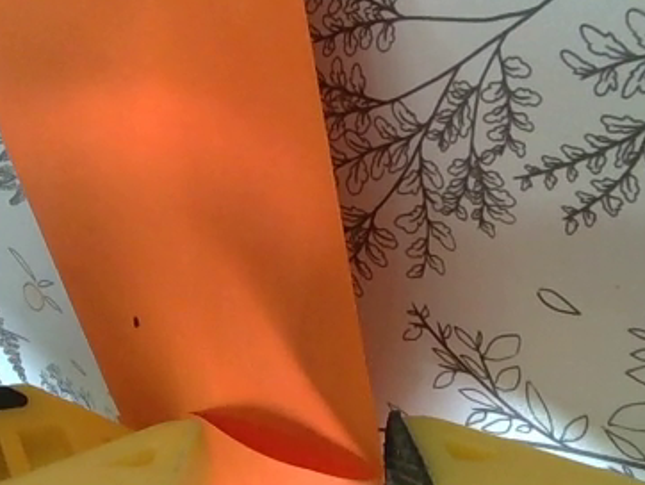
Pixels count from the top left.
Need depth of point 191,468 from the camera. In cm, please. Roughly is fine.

8 cm

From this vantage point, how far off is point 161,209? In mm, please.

131 mm

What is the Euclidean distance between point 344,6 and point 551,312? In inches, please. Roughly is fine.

2 in

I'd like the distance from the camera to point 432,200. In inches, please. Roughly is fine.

4 in

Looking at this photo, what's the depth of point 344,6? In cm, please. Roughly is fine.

10 cm

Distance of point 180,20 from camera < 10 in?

Yep

